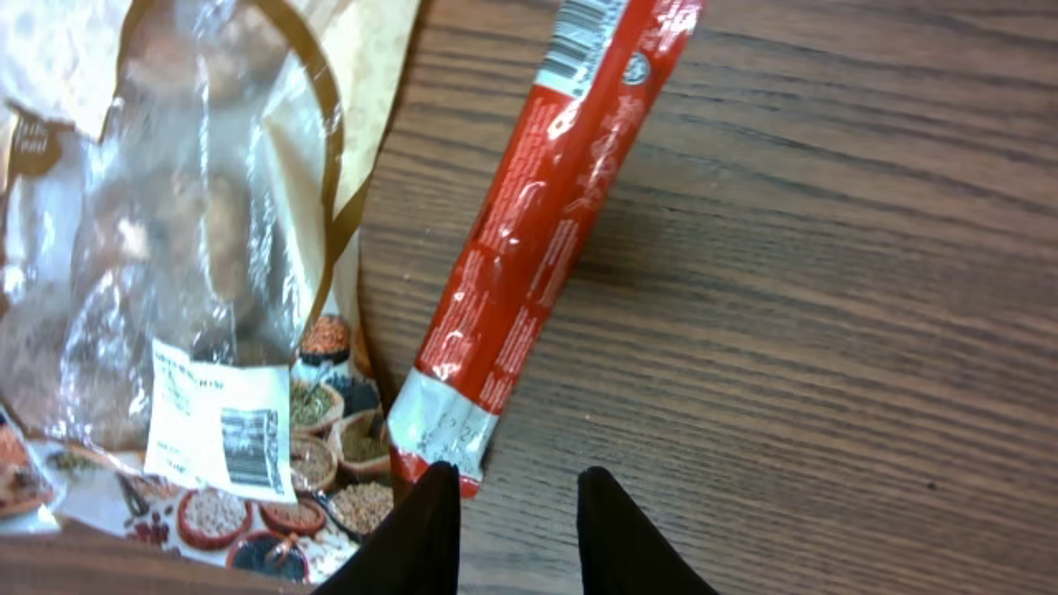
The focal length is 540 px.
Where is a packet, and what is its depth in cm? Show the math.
Pixel: (619, 40)
Opposite edges: (485, 207), (580, 251)
Size in pixels = √((580 - 485)² + (251 - 207)²) = 105 px
Real size ≈ 2.8 cm
Distance from the camera = focal length · real size / size in pixels = 540 · 2.8 / 105 = 14.4 cm
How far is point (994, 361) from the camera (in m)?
0.135
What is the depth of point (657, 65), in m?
0.136
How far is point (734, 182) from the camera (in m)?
0.139
